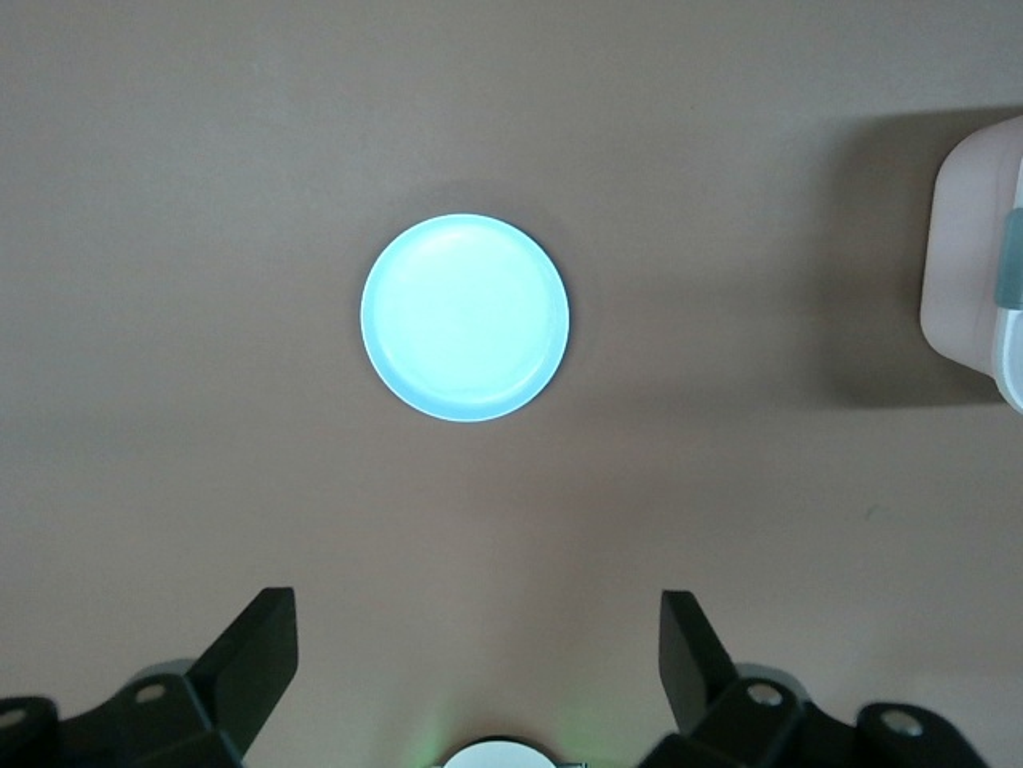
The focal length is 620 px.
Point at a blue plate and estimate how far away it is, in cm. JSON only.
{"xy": [464, 296], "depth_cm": 56.1}
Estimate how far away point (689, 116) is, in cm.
52.0
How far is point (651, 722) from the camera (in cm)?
67.8
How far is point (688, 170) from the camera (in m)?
0.531
